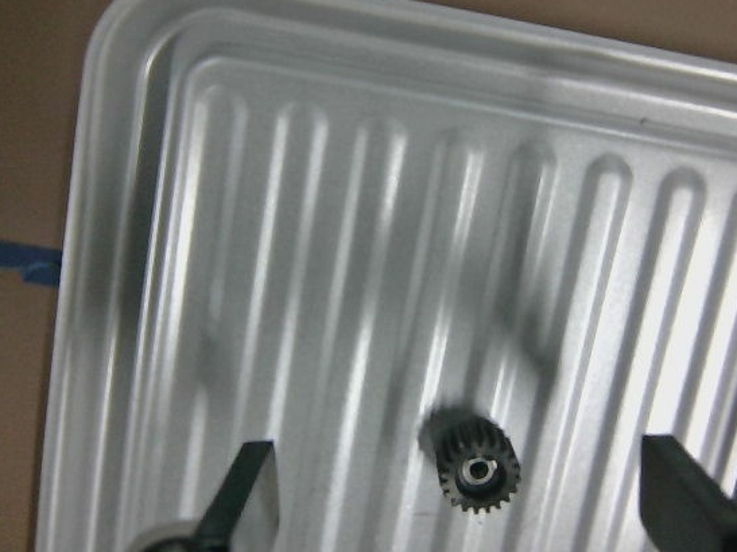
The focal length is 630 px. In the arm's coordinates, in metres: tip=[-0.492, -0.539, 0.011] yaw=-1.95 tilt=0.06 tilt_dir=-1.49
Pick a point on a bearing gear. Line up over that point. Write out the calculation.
Bearing gear: at (476, 458)
Going straight down, the gripper lands at: (452, 447)
Offset right in the image ≈ 0.006 m
Offset up in the image ≈ -0.003 m
Image right, in the arm's axes = (cos(yaw), sin(yaw)) = (cos(-1.95), sin(-1.95)) = (-0.370, -0.929)
Image up, in the arm's axes = (-sin(yaw), cos(yaw)) = (0.929, -0.370)
Move = offset right × image right + offset up × image up = 0.006 × (-0.370, -0.929) + (-0.003) × (0.929, -0.370) = (-0.005, -0.004) m
Goal = tip + move = (-0.492, -0.539) + (-0.005, -0.004) = (-0.497, -0.543) m
Length of the move = √((-0.005)² + (-0.004)²) = 0.006 m
Lined up to begin with (within 0.02 m)? 0.006 < 0.02, so yes
